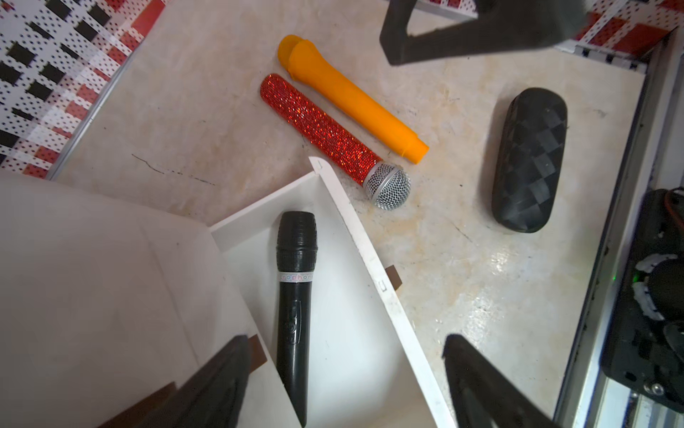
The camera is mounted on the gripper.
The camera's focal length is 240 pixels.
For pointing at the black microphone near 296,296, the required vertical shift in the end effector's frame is down.
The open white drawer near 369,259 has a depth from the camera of 21.3 cm.
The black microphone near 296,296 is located 15.8 cm from the end effector's fingertips.
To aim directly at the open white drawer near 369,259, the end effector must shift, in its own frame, down.
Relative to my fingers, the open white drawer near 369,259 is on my right.
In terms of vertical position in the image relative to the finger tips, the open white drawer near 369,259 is further up.
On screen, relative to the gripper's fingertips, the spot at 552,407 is lower.
